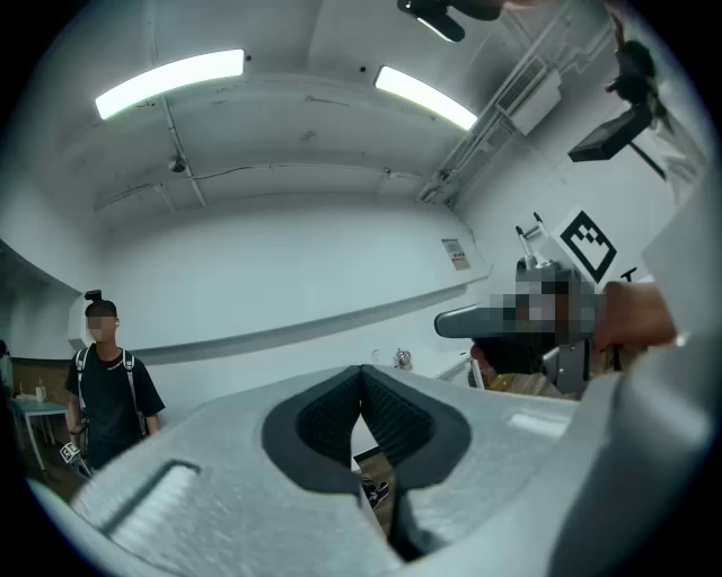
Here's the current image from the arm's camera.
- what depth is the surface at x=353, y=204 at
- Around 2.12m.
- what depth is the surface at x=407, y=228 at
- Around 2.29m.
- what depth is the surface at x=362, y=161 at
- Around 1.87m.
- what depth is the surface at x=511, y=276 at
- Around 2.30m.
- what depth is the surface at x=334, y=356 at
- Around 1.51m.
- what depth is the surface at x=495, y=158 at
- Around 1.98m.
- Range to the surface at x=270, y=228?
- The depth is 1.62m.
